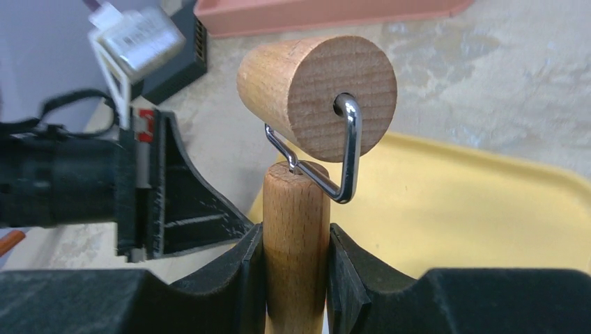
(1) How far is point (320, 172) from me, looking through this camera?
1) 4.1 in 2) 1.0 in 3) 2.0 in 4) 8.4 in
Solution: 1
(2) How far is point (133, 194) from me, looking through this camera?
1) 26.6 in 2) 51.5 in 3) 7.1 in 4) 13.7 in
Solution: 3
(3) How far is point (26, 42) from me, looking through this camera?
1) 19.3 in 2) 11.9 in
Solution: 1
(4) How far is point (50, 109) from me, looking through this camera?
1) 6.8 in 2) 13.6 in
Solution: 1
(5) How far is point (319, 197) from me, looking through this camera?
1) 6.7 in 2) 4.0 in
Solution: 2
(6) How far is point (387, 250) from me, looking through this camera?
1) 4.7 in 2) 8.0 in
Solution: 2
